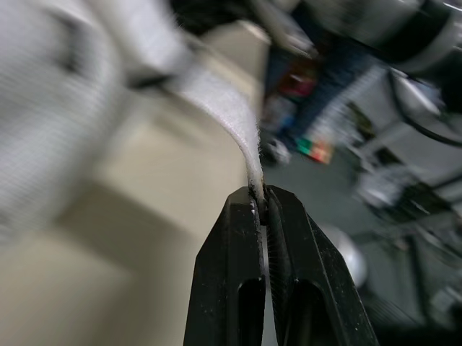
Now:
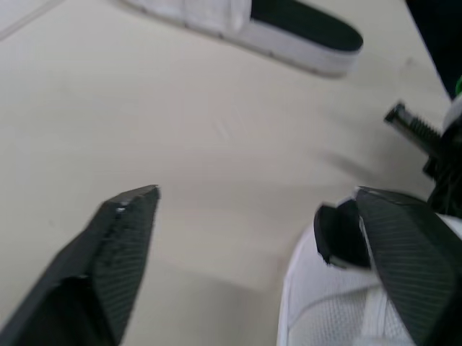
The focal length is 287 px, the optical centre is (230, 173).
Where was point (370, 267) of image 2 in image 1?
on the gripper
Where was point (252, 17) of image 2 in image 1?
out of view
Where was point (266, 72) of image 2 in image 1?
out of view
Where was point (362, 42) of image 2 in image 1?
out of view
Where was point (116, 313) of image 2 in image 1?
on the gripper
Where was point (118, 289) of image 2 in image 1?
on the gripper
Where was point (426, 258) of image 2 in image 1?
on the gripper
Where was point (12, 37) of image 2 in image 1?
out of view
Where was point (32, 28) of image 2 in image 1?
out of view
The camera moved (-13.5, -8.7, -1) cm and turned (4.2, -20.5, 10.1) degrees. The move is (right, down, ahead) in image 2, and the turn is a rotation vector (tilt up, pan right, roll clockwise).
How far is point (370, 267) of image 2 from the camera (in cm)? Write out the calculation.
Same point in image 1: it moves with the camera, so can't triangulate
Depth ≈ 9.8 cm
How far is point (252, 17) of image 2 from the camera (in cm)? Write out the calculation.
Same point in image 1: out of view, so can't triangulate
Depth ≈ 24.9 cm
